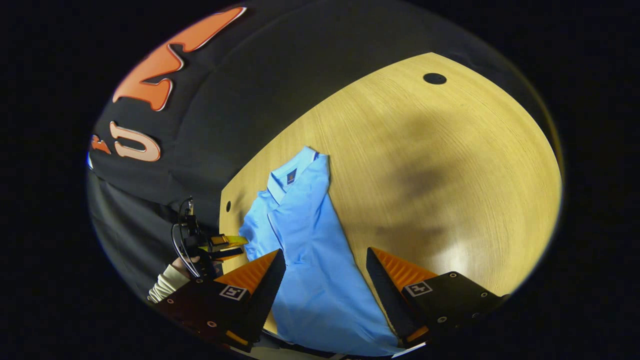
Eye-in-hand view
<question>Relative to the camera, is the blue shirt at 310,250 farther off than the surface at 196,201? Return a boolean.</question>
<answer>False</answer>
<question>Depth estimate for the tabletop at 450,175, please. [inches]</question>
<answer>7 in</answer>
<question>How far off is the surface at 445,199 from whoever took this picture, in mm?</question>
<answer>165 mm</answer>
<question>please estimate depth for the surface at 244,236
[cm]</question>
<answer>45 cm</answer>
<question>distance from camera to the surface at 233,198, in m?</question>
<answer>0.61 m</answer>
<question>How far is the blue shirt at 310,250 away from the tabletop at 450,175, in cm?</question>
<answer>27 cm</answer>
